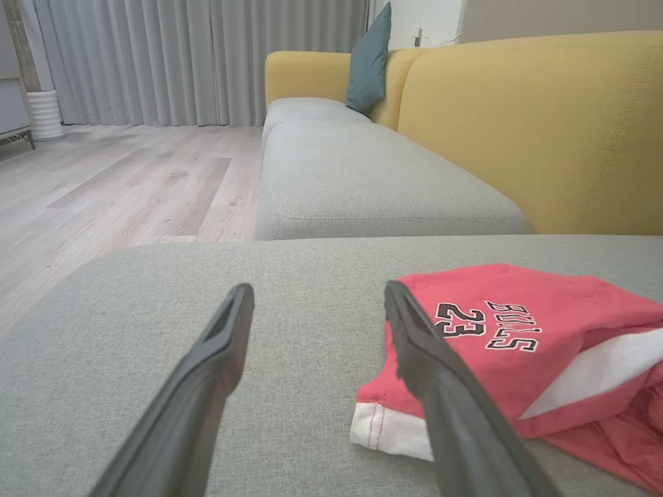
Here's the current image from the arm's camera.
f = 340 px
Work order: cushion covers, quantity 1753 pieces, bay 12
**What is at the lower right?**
It is a red and white garment with the number 23 on it.

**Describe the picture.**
A gripper reaches over a grey sofa seat with a red and white garment on it, in a room with a wood-look floor and grey curtains.

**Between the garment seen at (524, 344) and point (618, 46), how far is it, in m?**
0.706 meters

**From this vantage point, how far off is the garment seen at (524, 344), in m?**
0.199 meters

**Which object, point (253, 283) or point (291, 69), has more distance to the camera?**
point (291, 69)

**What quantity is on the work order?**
1753 pieces

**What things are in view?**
A yellow and grey sofa, a teal cushion, a red and white garment, grey curtains, a white pot-like object and two gripper fingers are in view.

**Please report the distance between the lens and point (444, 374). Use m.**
0.073 meters

